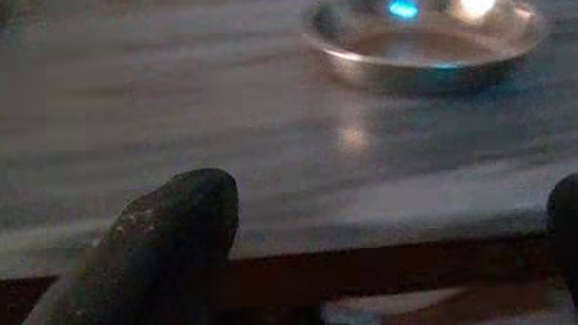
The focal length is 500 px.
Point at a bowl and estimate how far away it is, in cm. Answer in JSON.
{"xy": [422, 29], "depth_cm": 32.1}
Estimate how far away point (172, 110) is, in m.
0.248
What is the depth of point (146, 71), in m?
0.283
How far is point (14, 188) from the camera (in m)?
0.194
